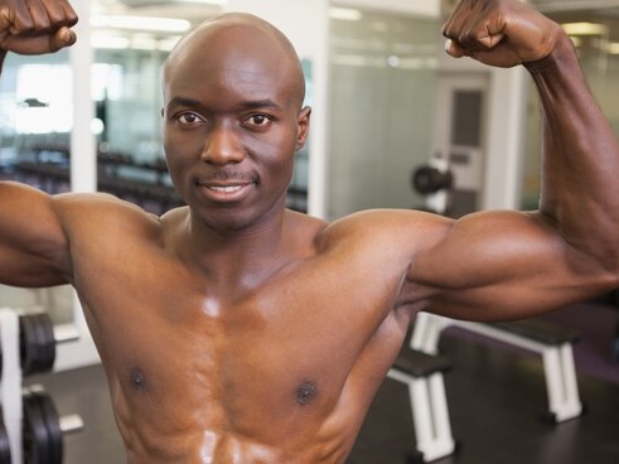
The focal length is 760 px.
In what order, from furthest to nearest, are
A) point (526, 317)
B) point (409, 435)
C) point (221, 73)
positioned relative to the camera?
point (409, 435) → point (526, 317) → point (221, 73)

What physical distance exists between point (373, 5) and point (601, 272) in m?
4.96

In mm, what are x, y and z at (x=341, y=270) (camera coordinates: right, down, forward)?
(43, 52, 1034)

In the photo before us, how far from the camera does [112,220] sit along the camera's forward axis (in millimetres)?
1101

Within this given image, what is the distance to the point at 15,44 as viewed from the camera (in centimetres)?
94

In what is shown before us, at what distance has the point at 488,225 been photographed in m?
1.03

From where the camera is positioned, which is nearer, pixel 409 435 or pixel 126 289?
pixel 126 289

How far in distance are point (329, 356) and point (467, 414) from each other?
3.09 meters

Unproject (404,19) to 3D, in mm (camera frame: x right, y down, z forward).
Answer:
(741, -1666, 5971)

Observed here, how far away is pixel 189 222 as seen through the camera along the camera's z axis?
1080mm

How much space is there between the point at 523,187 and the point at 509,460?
381cm

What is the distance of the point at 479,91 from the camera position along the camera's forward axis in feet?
23.2

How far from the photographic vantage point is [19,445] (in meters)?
2.45

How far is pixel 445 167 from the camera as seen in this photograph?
16.2 feet

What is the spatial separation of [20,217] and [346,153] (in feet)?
15.9

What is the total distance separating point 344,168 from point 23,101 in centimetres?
261

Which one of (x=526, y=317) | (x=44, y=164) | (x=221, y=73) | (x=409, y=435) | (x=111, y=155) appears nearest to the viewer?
(x=221, y=73)

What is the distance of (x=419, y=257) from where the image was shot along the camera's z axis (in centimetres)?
106

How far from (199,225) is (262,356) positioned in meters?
0.20

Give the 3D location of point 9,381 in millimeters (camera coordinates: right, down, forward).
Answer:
(-988, 492, 2475)

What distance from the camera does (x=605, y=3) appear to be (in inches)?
239

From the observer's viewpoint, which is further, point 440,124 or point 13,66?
point 440,124
